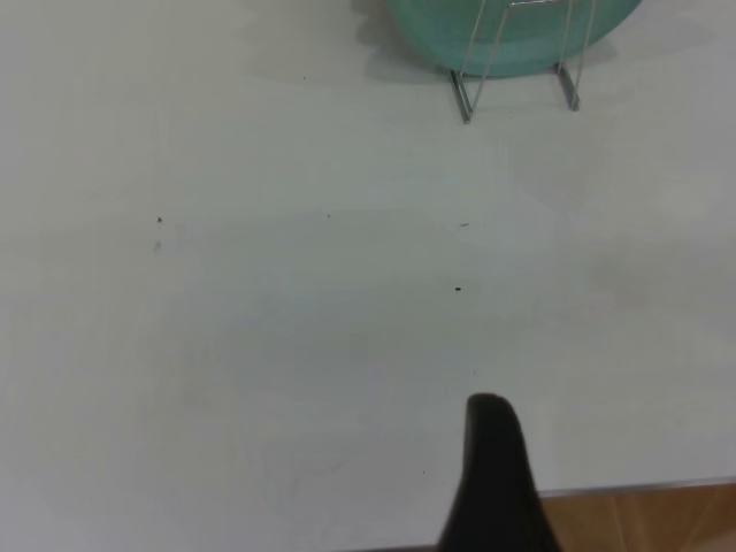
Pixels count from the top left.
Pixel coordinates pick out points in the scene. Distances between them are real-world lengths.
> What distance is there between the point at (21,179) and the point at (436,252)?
About 30.8 cm apart.
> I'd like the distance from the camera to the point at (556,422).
It's roughly 43.2 cm from the lens.
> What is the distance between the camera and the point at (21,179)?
It's roughly 52.1 cm from the lens.
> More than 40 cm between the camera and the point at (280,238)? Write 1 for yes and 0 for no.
1
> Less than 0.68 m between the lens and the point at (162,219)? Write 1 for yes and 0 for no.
1
